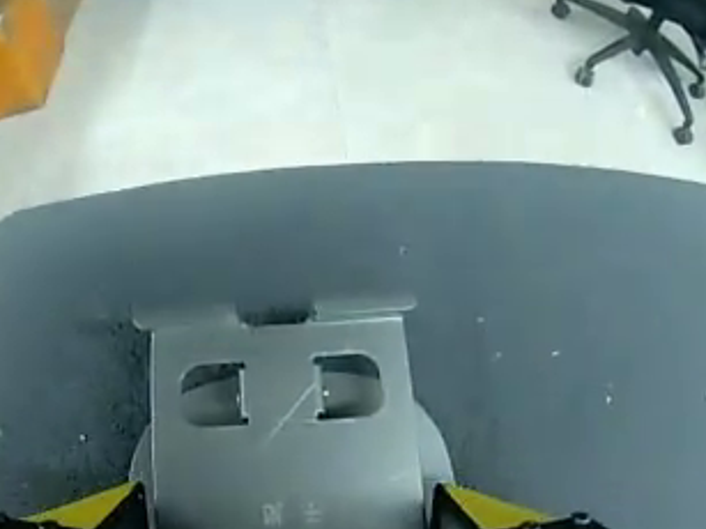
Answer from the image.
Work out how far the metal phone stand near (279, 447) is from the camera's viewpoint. 9.8 centimeters.
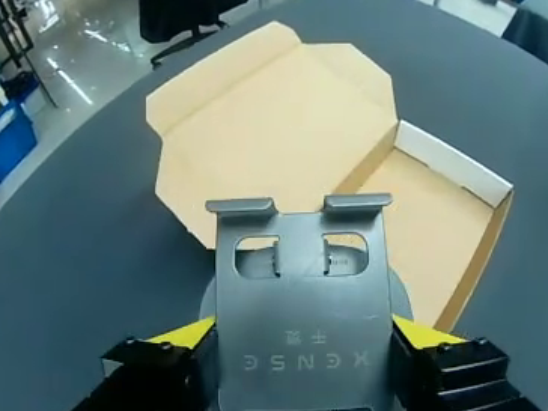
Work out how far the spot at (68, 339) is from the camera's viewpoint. 26.1 centimeters.
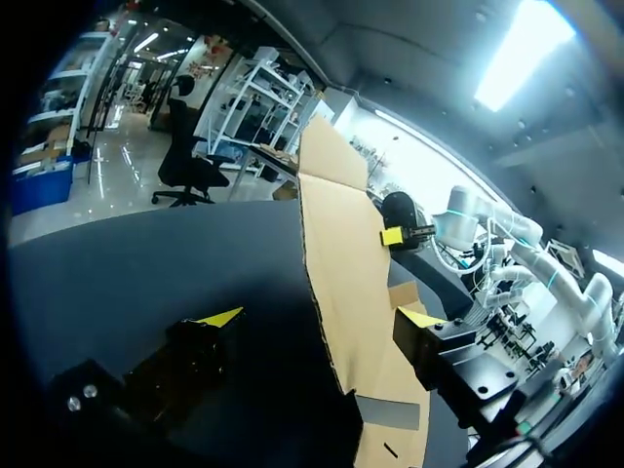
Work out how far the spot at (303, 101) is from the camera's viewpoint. 320.9 centimeters.
